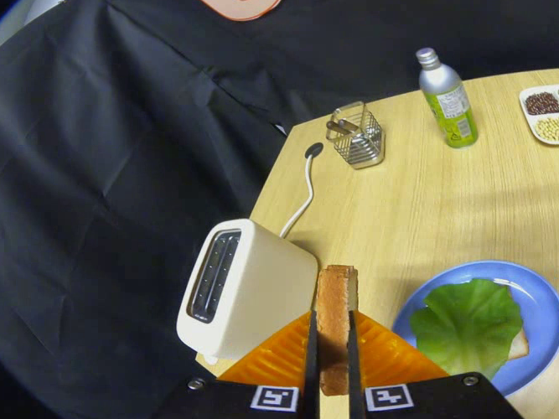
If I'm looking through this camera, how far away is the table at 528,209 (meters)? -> roughly 0.244 m
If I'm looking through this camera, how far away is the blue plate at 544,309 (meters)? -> roughly 0.163 m
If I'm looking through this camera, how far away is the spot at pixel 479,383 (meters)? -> roughly 0.052 m
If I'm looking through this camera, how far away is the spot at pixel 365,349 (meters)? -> roughly 0.099 m
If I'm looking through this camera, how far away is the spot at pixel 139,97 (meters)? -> roughly 0.845 m
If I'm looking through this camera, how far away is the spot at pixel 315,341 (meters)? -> roughly 0.111 m
